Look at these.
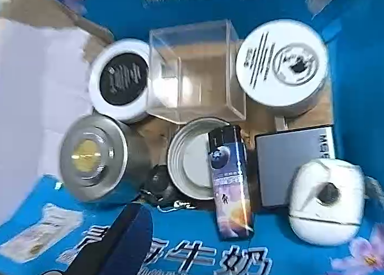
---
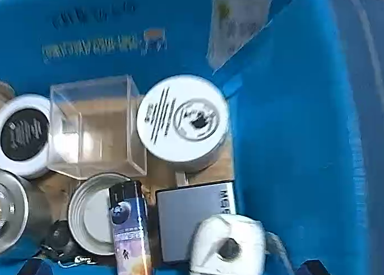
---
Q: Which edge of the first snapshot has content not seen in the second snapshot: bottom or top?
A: bottom
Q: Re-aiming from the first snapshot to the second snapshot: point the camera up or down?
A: up
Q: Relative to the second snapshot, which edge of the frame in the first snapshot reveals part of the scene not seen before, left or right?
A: left
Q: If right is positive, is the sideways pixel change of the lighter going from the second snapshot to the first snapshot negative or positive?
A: positive
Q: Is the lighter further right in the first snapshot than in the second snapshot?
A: yes
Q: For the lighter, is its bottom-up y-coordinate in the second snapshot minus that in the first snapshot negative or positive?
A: negative
